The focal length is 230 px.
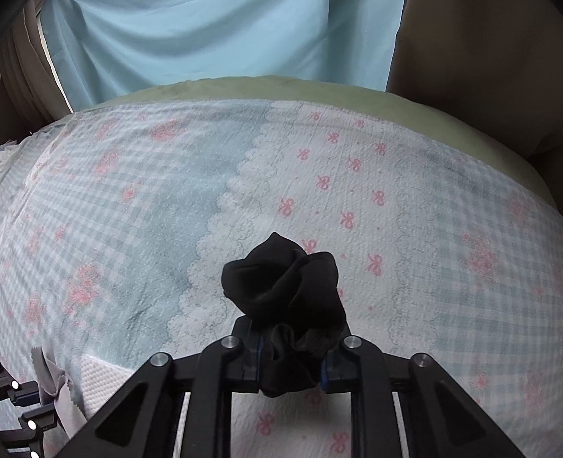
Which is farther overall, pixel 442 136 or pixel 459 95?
pixel 459 95

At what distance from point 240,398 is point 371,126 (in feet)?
0.89

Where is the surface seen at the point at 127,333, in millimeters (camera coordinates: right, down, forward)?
(-115, 76, 132)

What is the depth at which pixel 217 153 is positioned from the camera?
21.8cm

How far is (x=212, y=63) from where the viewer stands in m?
0.51

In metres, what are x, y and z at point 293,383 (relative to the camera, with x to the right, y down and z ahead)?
(0.004, 0.060, 0.076)

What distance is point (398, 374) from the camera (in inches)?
2.30

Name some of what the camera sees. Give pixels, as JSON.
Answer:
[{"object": "grey cloth", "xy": [49, 378]}, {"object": "light blue curtain", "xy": [212, 29]}]

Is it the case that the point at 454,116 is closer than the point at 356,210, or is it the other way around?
the point at 356,210

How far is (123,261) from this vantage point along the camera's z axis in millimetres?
162

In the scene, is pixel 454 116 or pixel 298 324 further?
pixel 454 116

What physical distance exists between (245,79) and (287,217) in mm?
287

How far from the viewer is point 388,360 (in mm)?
65

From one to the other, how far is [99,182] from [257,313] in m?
0.26

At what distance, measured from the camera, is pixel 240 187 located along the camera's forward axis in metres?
0.19

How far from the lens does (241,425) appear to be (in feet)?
0.33

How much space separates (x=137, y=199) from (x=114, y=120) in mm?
233

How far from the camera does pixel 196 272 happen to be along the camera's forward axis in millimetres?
156
